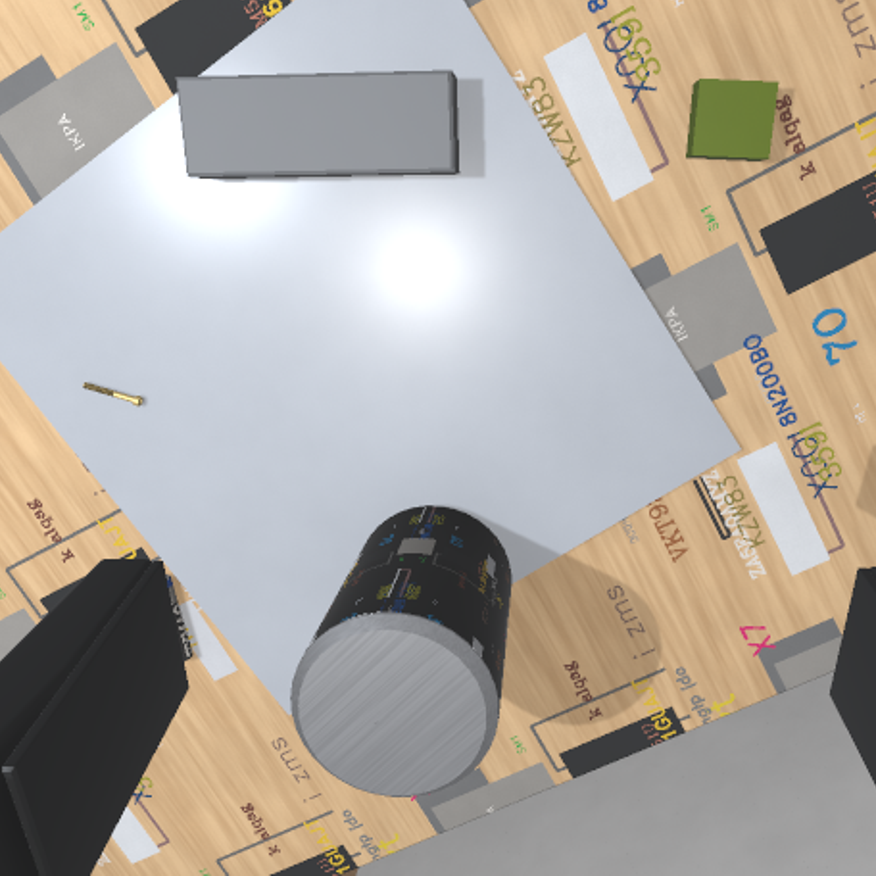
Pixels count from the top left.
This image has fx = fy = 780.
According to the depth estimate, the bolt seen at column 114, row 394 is 36 centimetres from the camera.
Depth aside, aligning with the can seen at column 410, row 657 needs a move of 3 centimetres to the left and 11 centimetres down.
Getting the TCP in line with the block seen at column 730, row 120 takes 9 centimetres to the right and 5 centimetres up.
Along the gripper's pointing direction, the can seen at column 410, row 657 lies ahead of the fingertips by 12 centimetres.
